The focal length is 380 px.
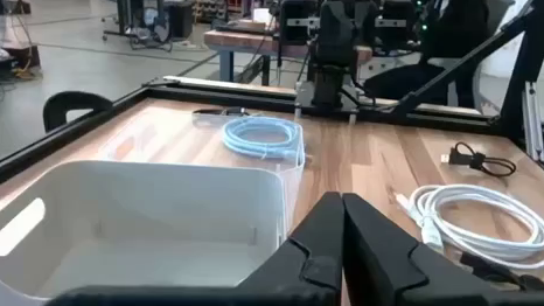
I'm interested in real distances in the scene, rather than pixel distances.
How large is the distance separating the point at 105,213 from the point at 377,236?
338 millimetres

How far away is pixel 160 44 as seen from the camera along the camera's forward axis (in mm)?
5461

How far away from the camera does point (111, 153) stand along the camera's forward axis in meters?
0.550

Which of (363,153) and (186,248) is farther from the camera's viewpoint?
(363,153)

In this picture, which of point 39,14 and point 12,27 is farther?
point 39,14

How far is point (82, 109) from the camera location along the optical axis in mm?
644

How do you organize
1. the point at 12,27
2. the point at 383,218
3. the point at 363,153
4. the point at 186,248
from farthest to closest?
1. the point at 12,27
2. the point at 363,153
3. the point at 186,248
4. the point at 383,218

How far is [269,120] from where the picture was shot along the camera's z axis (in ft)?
2.161

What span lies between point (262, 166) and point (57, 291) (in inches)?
11.32

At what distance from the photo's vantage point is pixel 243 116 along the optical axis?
730 mm

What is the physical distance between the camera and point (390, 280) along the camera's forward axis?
60 mm

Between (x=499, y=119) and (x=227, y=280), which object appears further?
(x=499, y=119)

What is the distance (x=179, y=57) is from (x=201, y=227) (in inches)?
190.97

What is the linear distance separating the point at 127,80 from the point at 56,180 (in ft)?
13.028

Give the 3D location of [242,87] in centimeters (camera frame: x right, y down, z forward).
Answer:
(-6.7, -15.4, 89.4)

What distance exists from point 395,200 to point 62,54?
17.316 feet

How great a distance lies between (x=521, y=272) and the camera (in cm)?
34.8

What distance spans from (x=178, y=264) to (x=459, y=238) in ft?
0.904

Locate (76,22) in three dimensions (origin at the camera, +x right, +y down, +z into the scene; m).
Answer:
(-2.761, -1.851, 5.601)

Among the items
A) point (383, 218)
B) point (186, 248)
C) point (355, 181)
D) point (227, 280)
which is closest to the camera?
point (383, 218)

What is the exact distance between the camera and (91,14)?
18.350ft

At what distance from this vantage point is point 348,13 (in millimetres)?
531

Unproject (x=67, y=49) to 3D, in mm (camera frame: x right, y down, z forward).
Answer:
(-2572, -1305, 4991)
